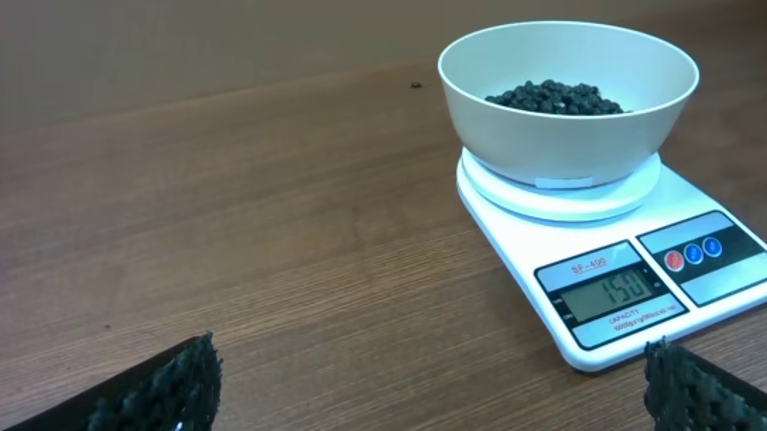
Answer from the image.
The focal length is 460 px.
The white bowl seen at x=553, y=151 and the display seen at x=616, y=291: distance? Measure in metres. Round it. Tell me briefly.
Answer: ~0.09 metres
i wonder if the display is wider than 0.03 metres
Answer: no
